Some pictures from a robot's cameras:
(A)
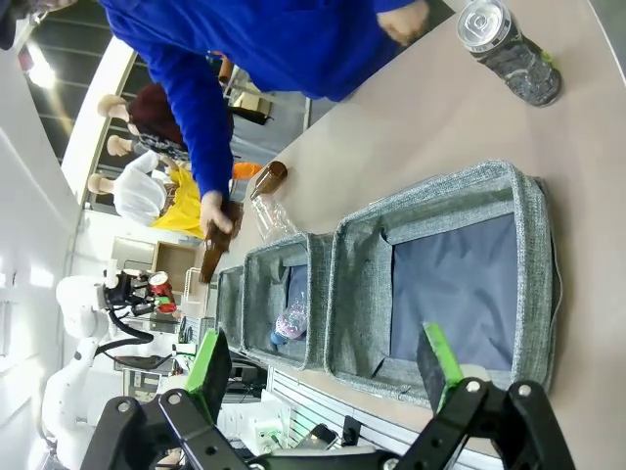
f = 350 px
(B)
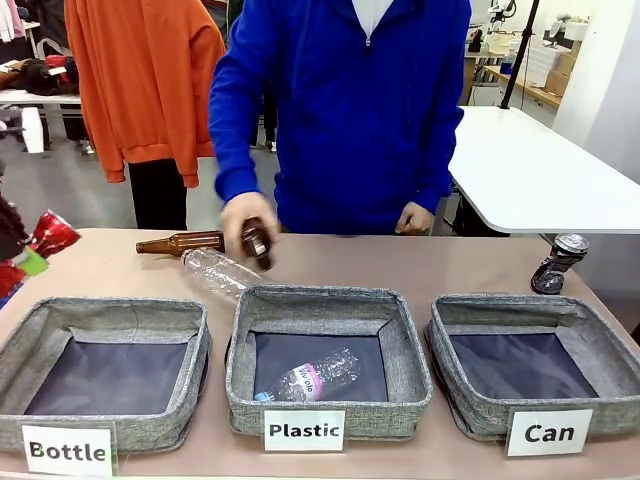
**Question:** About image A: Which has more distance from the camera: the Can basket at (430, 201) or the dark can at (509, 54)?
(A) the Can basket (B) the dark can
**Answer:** (A) the Can basket

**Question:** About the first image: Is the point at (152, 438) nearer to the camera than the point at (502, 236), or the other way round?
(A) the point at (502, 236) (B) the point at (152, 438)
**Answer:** (B) the point at (152, 438)

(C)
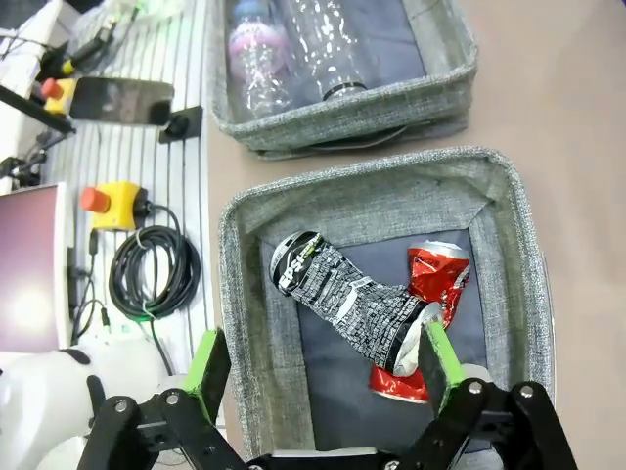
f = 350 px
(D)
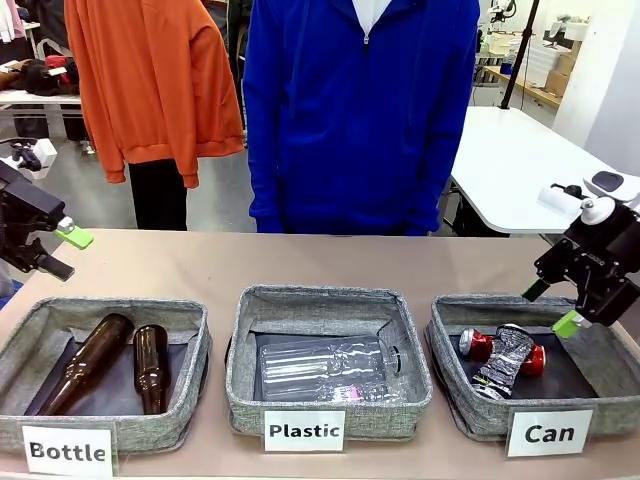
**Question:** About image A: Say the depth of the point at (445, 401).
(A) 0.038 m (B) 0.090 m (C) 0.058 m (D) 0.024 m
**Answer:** (B) 0.090 m

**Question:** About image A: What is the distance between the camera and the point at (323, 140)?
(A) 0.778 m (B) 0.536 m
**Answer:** (A) 0.778 m

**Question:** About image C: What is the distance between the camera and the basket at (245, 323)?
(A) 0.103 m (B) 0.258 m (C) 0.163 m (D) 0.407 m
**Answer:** (B) 0.258 m

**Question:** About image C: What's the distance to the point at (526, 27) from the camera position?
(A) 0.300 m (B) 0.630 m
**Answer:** (A) 0.300 m

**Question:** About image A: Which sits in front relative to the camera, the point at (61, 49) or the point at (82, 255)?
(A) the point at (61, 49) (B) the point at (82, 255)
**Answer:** (A) the point at (61, 49)

